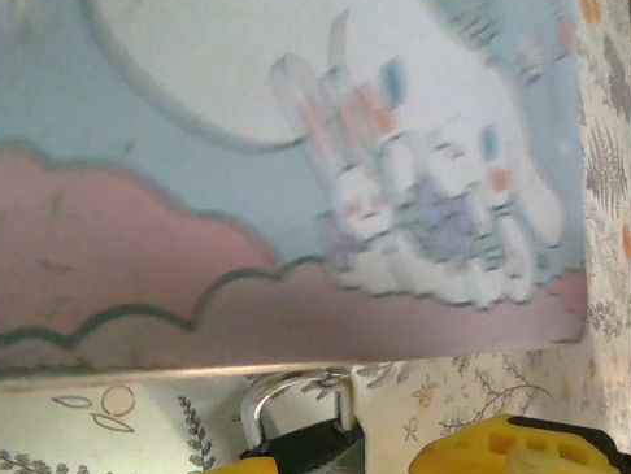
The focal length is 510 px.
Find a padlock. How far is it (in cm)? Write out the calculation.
Location: (321, 456)
Edges: (243, 454), (364, 445)
Span in pixels = sqrt((364 - 243)^2 + (454 - 445)^2) = 121 px
Real span ≈ 3.1 cm
Distance = focal length * real span / span in pixels = 510 * 3.1 / 121 = 13.1 cm
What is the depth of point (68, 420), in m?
0.108
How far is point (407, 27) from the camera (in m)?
0.087
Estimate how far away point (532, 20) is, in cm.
13.3
